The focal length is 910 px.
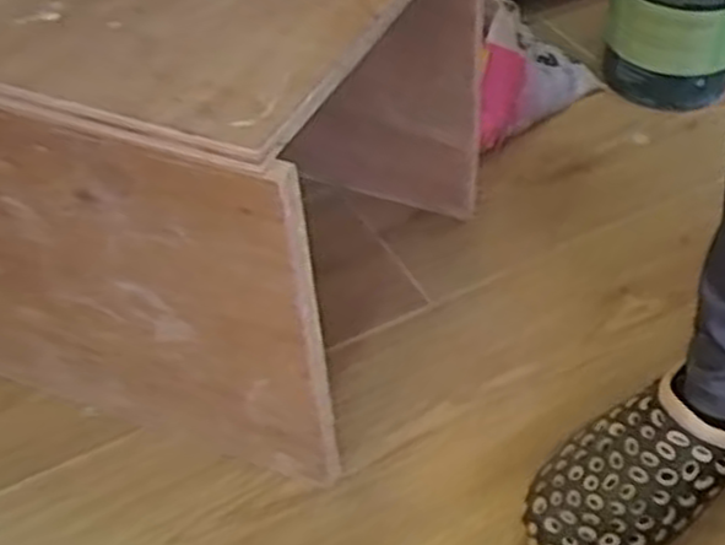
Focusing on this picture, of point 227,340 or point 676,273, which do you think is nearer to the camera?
point 227,340

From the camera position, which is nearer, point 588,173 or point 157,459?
point 157,459

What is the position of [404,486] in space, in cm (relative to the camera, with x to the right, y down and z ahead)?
(3.4, 16.8, 73.0)

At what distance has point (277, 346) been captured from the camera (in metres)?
0.639

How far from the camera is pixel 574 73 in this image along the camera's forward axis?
107.0 centimetres

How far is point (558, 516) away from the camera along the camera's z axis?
64.3cm

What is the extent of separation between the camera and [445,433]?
30.00 inches

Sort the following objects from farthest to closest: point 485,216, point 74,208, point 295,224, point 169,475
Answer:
point 485,216 → point 169,475 → point 74,208 → point 295,224

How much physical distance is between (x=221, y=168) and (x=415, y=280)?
1.229 feet

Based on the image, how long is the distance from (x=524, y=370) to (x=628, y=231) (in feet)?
0.682

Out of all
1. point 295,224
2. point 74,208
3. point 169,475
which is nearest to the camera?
point 295,224

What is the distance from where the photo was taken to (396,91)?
871mm

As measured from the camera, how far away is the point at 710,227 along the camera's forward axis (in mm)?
897

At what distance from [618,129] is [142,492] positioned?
63.4 centimetres

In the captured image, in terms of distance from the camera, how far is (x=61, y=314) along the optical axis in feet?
2.329

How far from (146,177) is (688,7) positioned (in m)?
0.665

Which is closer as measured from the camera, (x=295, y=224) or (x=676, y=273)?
(x=295, y=224)

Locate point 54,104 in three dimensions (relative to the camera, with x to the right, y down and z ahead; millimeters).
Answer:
(-177, -98, 559)

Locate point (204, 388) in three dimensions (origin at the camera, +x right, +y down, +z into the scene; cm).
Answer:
(-11.3, 8.4, 69.6)

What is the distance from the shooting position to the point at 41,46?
23.07 inches

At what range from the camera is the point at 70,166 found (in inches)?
23.25

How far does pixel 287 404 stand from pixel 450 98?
32.6 centimetres

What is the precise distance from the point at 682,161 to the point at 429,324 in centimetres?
36.5
